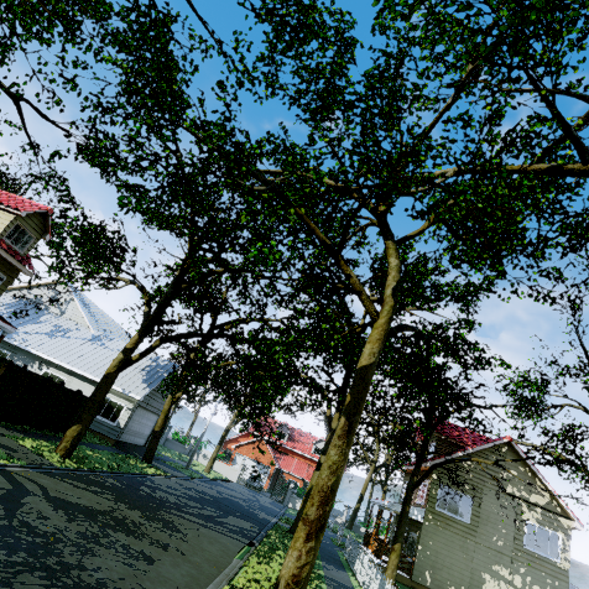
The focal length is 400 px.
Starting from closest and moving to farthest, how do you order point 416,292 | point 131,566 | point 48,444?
point 131,566 → point 48,444 → point 416,292

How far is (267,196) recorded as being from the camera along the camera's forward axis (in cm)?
1552

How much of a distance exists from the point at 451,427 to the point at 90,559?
24.2 meters

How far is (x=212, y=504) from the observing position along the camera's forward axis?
22657mm

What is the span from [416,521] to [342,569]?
26.6 ft

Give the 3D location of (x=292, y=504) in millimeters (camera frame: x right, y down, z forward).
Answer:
(-95, 23170, 47058)

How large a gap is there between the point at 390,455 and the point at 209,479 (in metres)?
27.4

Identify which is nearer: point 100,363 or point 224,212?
point 224,212

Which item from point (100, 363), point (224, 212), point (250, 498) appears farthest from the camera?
point (250, 498)

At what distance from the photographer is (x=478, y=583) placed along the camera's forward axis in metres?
23.0

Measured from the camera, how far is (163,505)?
650 inches

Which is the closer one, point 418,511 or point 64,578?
point 64,578

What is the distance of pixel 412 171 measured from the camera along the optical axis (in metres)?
11.0

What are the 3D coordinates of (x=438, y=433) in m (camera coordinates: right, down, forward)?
(9.39, 8.81, 26.42)

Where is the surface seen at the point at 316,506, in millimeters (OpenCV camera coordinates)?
(616, 5673, 11376)

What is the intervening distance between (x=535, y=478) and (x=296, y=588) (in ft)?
68.1

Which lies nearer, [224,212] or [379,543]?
[224,212]

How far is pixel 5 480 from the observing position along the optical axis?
10.7 m

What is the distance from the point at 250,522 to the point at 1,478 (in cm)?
1463

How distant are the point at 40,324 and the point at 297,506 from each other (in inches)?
1298

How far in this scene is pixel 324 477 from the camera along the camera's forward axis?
1167 cm

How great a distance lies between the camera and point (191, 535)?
45.3 feet

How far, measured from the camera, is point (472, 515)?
24.3 metres
